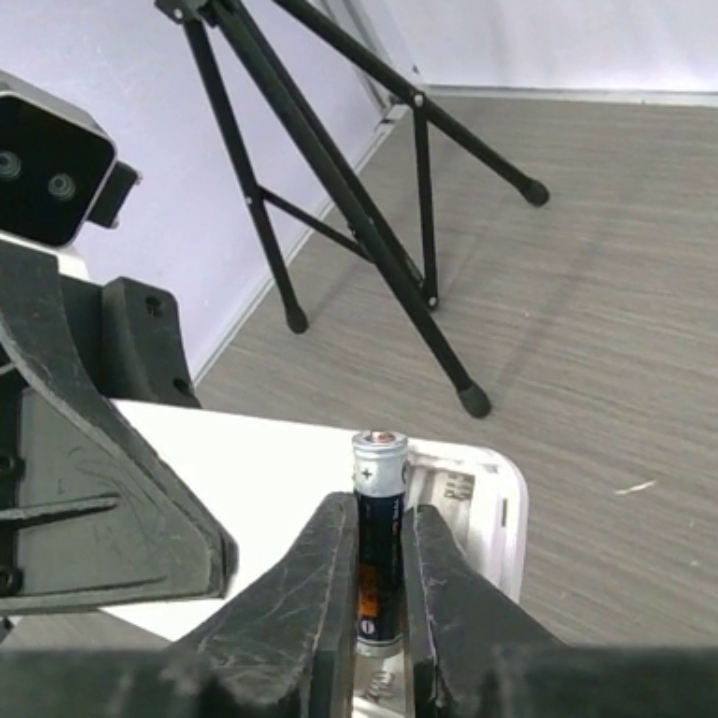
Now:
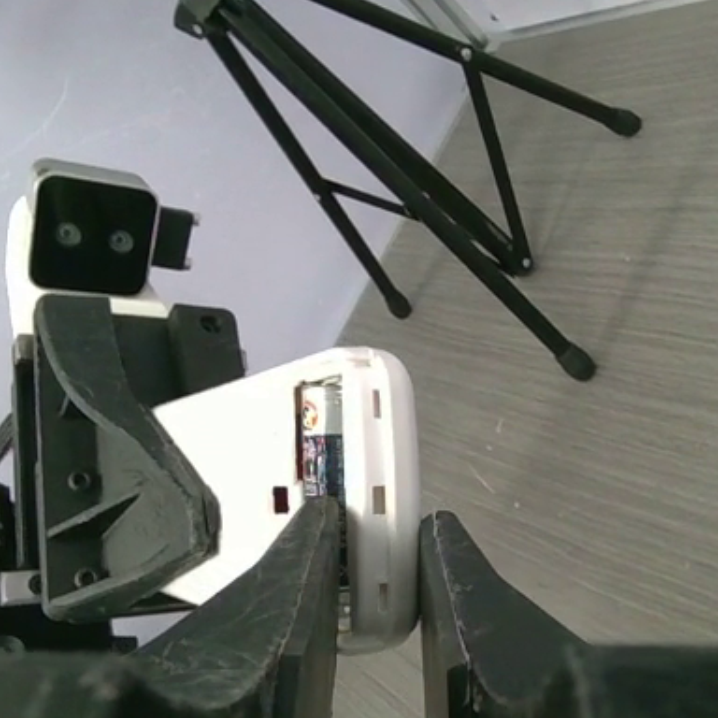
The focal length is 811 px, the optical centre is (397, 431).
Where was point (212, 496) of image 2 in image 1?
moved
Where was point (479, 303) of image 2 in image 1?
[380, 331]
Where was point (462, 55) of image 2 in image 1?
[415, 100]
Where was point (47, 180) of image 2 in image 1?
moved
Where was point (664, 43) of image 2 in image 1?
[575, 131]
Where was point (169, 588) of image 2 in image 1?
moved
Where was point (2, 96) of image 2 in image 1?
out of view
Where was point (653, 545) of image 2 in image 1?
[533, 573]
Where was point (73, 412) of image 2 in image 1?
moved
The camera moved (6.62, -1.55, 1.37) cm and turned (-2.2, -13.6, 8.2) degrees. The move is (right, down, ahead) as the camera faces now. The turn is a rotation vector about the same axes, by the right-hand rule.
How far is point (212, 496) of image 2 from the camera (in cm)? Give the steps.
In image 1: it moved, so can't triangulate
Depth ≈ 18.4 cm
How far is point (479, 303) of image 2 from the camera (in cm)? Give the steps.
In image 1: (380, 331)
Lens distortion: small
Corrected for the turn = (380, 331) rotated by (2.2, 13.6, -8.2) degrees = (558, 286)
Shift in x = 558 - 479 = 79 px
Pixels from centre = 558 - 397 = 161 px
Depth = (focal length · move right - pixels from centre · move ahead) / shift = (811 · 6.62 - 161 · 1.37) / 79 = (5368.82 - 220.57) / 79 = 5148.25 / 79 = 65.2 cm
